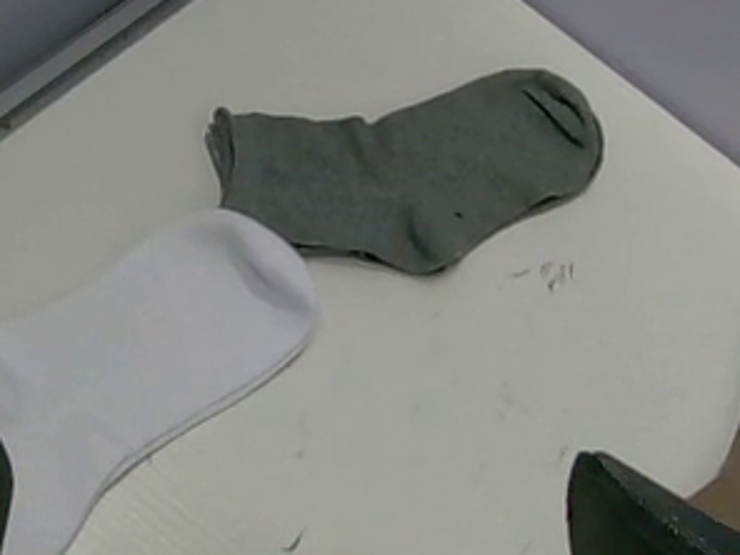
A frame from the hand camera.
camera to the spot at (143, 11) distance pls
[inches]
21.5 in.
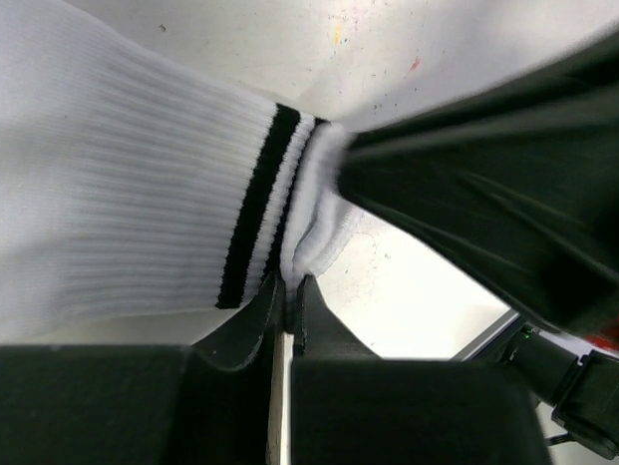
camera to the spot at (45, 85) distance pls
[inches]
3.3 in.
